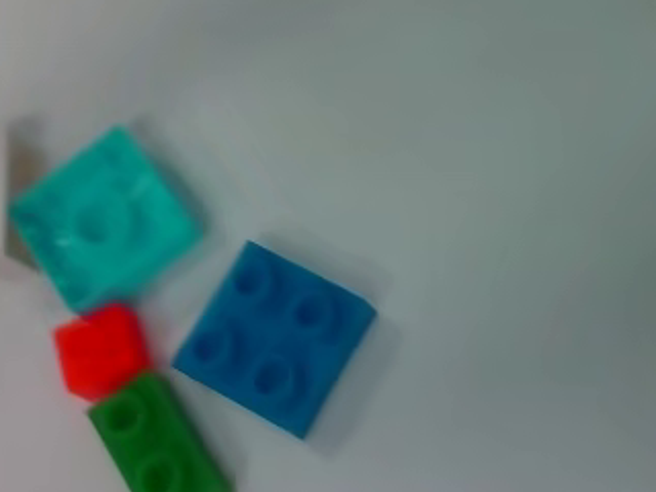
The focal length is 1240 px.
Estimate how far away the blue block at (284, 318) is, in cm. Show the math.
Physical size ≈ 3.1 cm
Opposite edges: (236, 403), (311, 273)
Apparent size = √((311 - 236)² + (403 - 273)²) = 150 px
Depth = focal length · physical size / apparent size = 1240 · 3.1 / 150 = 25.6 cm
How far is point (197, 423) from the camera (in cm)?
26.6
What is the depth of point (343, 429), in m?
0.260
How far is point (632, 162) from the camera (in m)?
0.268
